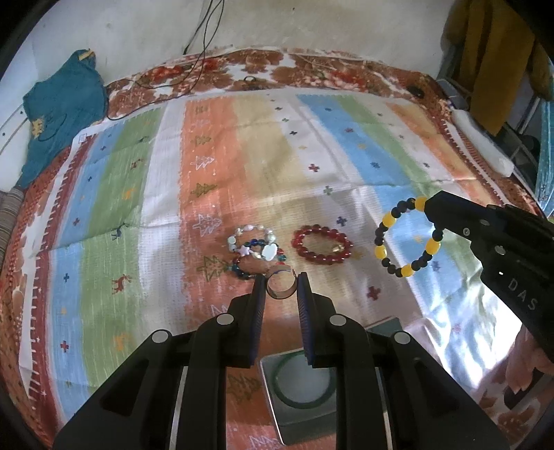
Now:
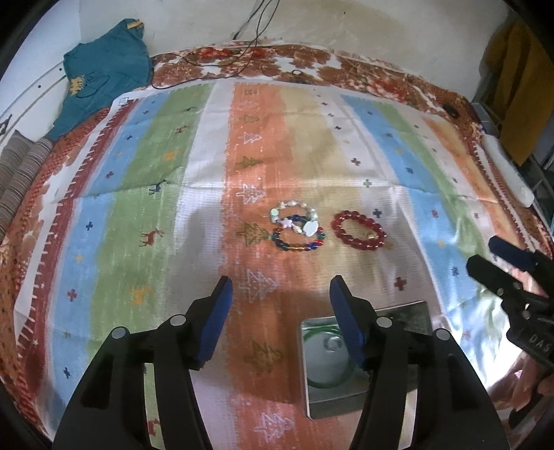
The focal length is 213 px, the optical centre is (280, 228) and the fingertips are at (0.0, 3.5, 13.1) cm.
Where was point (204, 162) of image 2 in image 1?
[159, 197]
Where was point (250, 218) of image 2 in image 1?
[209, 250]
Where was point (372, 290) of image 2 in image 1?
[343, 306]
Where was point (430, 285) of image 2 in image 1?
[408, 289]
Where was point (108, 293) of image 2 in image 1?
[95, 342]
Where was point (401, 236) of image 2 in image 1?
[370, 242]
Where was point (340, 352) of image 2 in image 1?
[319, 373]
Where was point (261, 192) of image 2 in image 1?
[217, 221]
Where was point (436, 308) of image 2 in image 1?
[416, 312]
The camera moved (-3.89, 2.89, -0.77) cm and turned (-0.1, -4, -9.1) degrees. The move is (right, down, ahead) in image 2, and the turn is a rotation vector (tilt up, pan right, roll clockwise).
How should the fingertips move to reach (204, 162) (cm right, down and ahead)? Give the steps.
Match in image 1: (159, 197)
Lens distortion: too large to triangulate
Estimated depth ≈ 32.0 cm
Right of the camera ≈ -12.5 cm
Down from the camera ≈ -10.7 cm
Offset = (right, down, depth) - fingertips = (-12.5, -10.7, 32.0) - (0.0, 3.5, 13.1) = (-12.5, -14.2, 18.9) cm
If I closed now, would that point be between the fingertips? no
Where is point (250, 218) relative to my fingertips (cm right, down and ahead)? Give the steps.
Match in image 1: (209, 250)
Lens distortion: too large to triangulate
Estimated depth ≈ 28.1 cm
Right of the camera = (x - centre x) * depth / focal length = (250 - 280) * 28.1 / 213 = -4.0 cm
Down from the camera = (y - centre y) * depth / focal length = (218 - 228) * 28.1 / 213 = -1.3 cm
Offset = (right, down, depth) - fingertips = (-4.0, -1.3, 28.1) - (0.0, 3.5, 13.1) = (-4.0, -4.8, 15.0) cm
If I closed now, would that point be between the fingertips? no
